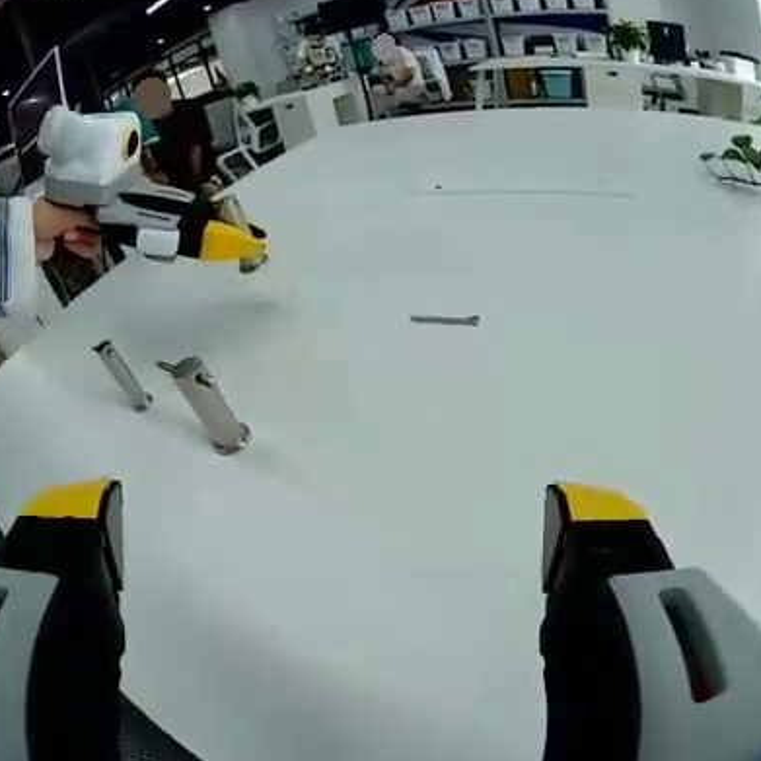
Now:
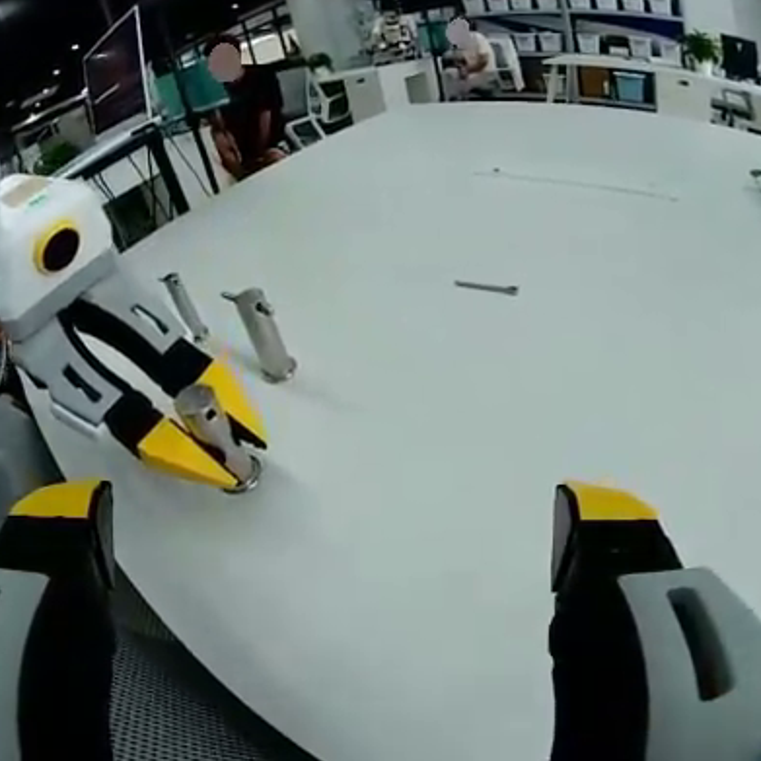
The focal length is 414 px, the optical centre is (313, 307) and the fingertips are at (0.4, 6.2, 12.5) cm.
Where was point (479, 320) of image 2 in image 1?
[438, 357]
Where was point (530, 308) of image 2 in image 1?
[490, 335]
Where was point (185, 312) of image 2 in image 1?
[124, 381]
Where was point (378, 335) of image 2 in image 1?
[333, 389]
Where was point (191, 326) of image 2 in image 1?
[132, 394]
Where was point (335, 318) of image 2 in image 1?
[284, 374]
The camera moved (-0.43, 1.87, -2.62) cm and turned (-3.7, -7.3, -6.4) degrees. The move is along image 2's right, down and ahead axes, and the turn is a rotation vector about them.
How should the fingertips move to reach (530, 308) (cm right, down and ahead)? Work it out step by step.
Match in image 1: (490, 335)
Lens distortion: too large to triangulate
Depth ~ 27.1 cm
Right of the camera ~ 15.7 cm
Down from the camera ~ 0.1 cm
From the fingertips = (right, down, depth) - fingertips = (15.7, 0.1, 27.1) - (0.4, 6.2, 12.5) = (15.3, -6.1, 14.6) cm
Between the fingers? no
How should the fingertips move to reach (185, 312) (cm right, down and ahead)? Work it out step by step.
Match in image 1: (124, 381)
Lens distortion: too large to triangulate
Depth ~ 33.9 cm
Right of the camera ~ -10.8 cm
Down from the camera ~ 0.4 cm
From the fingertips = (right, down, depth) - fingertips = (-10.8, 0.4, 33.9) - (0.4, 6.2, 12.5) = (-11.2, -5.8, 21.4) cm
Between the fingers? no
